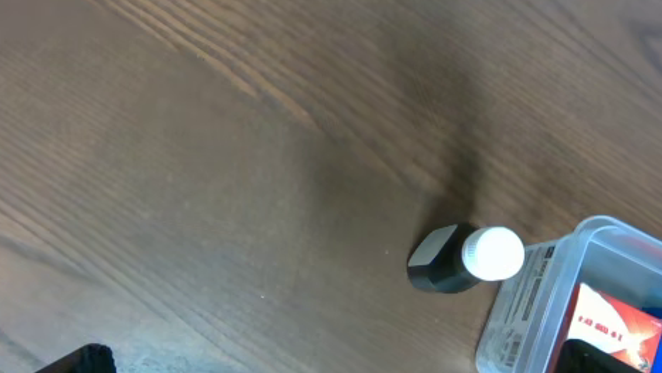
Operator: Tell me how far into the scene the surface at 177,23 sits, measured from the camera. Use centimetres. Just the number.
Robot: 37.8
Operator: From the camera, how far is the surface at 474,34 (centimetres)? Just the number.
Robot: 41.4
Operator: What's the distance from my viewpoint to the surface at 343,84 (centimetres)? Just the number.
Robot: 38.7
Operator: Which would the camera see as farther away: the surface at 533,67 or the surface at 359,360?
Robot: surface at 533,67
